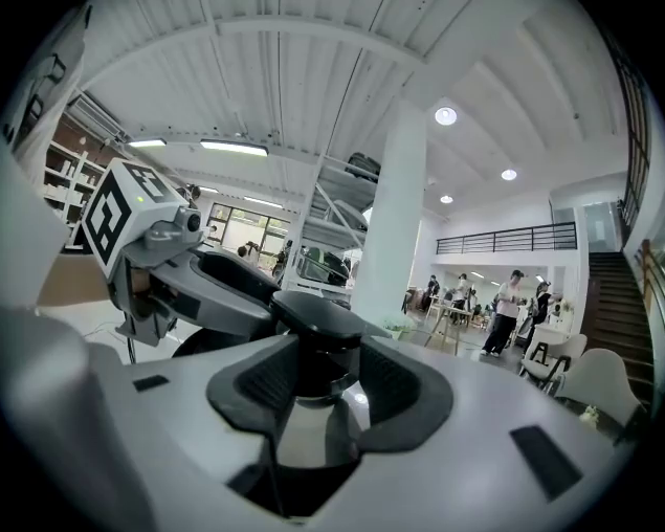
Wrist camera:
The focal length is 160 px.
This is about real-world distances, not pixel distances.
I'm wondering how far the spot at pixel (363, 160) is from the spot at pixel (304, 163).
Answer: 1.76 metres
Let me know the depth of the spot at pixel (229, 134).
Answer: 1.95 metres
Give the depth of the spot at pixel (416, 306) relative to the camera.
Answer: 5.74 metres
